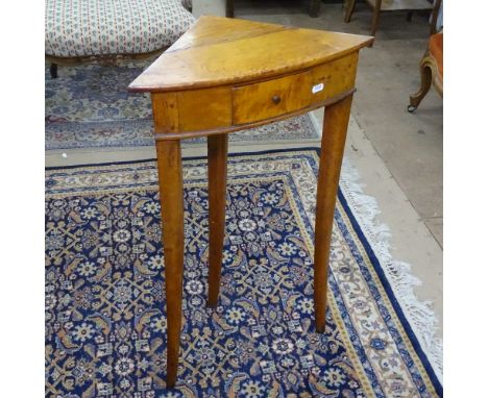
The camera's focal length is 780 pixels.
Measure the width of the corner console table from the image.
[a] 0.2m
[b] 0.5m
b
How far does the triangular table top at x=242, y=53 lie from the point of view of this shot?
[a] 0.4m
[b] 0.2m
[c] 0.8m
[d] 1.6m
d
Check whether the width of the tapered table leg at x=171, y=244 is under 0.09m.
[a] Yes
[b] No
a
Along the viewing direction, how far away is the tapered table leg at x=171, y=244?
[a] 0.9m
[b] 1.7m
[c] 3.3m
b
